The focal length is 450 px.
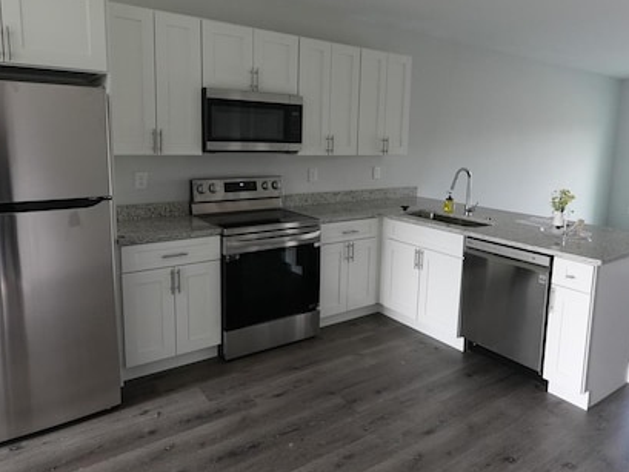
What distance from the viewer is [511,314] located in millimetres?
2947

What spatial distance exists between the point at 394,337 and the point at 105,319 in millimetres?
2096

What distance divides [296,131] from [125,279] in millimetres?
1596

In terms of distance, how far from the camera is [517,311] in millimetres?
2911

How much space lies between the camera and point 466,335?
328cm

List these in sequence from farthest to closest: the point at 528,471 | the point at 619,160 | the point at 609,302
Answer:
the point at 619,160, the point at 609,302, the point at 528,471

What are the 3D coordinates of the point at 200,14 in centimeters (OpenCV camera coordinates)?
(-85, -166, 325)

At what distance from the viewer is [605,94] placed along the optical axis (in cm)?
689

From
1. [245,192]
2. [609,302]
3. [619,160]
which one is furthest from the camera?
[619,160]

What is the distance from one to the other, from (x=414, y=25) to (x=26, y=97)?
132 inches

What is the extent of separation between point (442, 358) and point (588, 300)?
3.59 ft

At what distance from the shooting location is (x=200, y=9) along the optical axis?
3.24 metres

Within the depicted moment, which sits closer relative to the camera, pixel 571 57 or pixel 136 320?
pixel 136 320

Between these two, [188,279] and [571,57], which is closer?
[188,279]

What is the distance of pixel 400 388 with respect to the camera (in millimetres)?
2884

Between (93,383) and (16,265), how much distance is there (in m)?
0.77

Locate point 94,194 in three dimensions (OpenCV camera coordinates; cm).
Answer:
(-113, -22, 233)

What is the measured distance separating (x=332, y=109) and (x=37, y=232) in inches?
91.8

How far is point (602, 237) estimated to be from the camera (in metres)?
2.89

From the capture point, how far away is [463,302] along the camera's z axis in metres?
3.25

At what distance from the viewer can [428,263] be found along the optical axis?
3.46 m

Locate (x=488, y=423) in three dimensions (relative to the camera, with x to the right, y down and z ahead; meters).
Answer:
(0.96, 1.03, 2.55)
